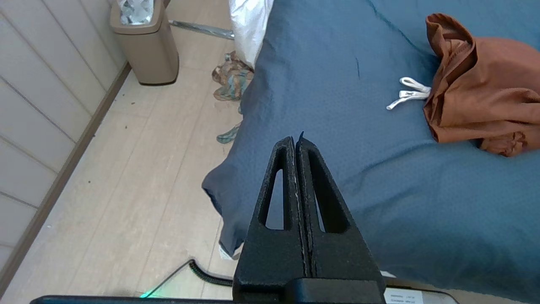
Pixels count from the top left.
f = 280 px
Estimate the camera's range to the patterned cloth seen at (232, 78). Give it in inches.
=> Approximately 47.4 in.
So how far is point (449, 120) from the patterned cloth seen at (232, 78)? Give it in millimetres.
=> Approximately 938 mm.
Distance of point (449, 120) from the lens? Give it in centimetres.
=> Approximately 42.7 cm.
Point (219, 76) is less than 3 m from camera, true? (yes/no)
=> Yes.
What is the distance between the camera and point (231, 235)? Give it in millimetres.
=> Approximately 510 mm.
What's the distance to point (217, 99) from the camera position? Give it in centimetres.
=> Approximately 116.3 cm.
